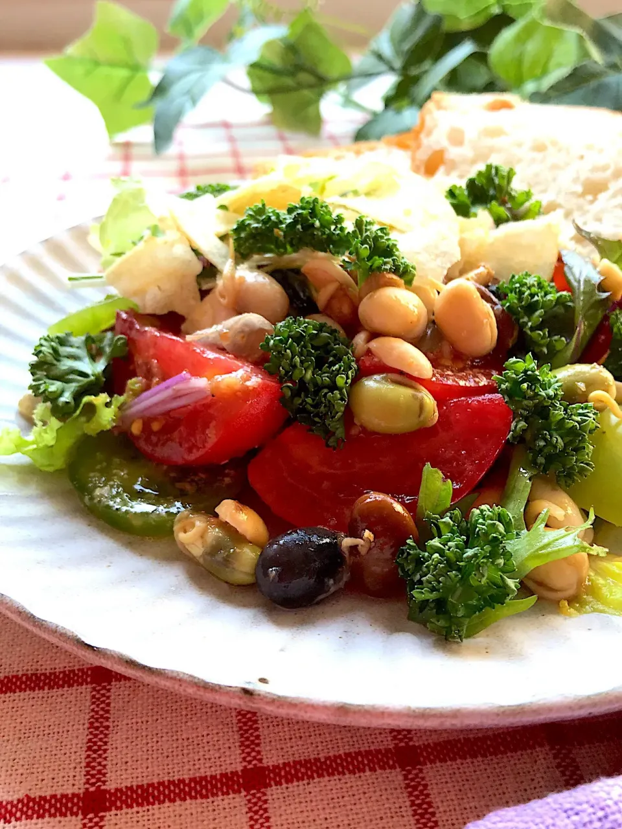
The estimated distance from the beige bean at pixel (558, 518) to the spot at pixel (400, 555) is 2.6 cm.
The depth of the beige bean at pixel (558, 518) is 17.7 cm.
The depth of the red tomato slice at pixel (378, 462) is 18.5 cm.
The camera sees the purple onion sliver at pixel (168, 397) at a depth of 19.2 cm.
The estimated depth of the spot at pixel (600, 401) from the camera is 19.0 cm.
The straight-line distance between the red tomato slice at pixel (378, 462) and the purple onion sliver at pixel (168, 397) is 3.7 cm.
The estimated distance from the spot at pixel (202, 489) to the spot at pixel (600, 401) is 6.7 cm.
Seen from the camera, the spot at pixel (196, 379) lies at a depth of 19.1 cm.
